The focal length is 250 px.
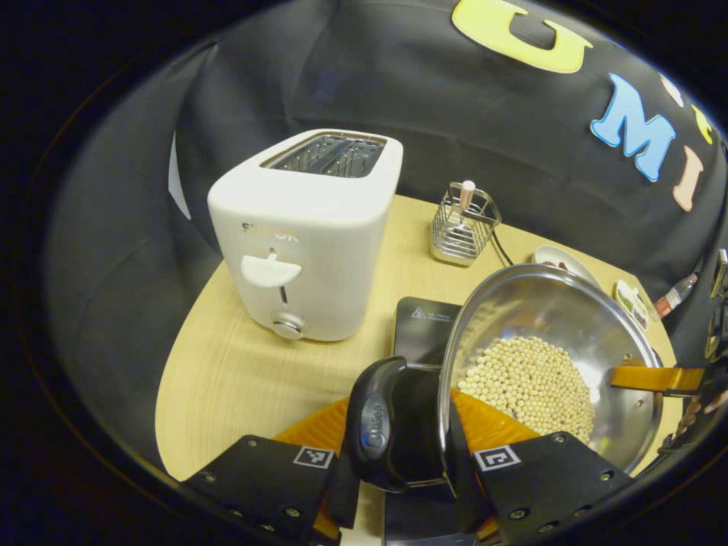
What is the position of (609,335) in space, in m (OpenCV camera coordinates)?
(0.272, 0.082, 0.157)

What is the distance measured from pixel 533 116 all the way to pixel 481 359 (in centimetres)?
52.0

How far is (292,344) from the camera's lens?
225mm

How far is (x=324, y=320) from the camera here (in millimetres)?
195

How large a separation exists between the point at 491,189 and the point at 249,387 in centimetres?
58.8

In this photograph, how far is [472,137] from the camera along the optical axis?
38.0 cm

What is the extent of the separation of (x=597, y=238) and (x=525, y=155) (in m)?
0.41

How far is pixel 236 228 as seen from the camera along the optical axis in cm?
13.1

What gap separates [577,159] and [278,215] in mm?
620

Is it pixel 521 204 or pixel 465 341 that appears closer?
pixel 465 341

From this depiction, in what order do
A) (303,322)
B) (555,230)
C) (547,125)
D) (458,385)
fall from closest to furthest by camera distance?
(458,385) < (303,322) < (547,125) < (555,230)

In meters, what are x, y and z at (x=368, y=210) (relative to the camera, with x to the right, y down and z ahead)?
(0.001, -0.037, 0.123)

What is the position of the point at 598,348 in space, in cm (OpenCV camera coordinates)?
(26.5, 10.1, 16.6)

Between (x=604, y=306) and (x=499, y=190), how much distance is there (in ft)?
1.31

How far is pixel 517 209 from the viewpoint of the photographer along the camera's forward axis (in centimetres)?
48.6

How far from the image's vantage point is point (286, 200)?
119 mm

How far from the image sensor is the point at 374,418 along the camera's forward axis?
8.4cm

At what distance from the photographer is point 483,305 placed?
166mm

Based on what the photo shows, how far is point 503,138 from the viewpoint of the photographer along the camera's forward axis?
36.0cm

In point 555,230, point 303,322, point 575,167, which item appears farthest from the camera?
point 555,230

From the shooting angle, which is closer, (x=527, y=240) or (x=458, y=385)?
(x=458, y=385)
